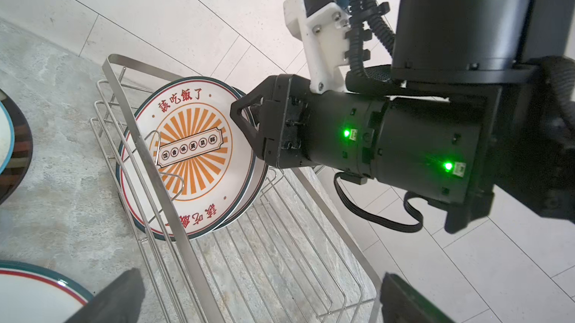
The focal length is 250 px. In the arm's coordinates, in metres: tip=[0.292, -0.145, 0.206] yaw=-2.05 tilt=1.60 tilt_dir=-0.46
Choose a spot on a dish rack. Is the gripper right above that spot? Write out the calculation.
Dish rack: at (274, 281)
Going straight down, the gripper lands: below the image
Offset right in the image ≈ 0.195 m
Offset up in the image ≈ 0.214 m
Image right, in the arm's axes = (cos(yaw), sin(yaw)) = (cos(-2.05), sin(-2.05)) = (-0.461, -0.887)
Image up, in the arm's axes = (-sin(yaw), cos(yaw)) = (0.887, -0.461)
Move = offset right * image right + offset up * image up = 0.195 * (-0.461, -0.887) + 0.214 * (0.887, -0.461) = (0.100, -0.272) m
Target = tip + move = (0.292, -0.145) + (0.100, -0.272) = (0.392, -0.417) m
Length of the move = sqrt(0.100^2 + (-0.272)^2) = 0.290 m
Lined up (within 0.02 m)? 0.290 >= 0.02, so no
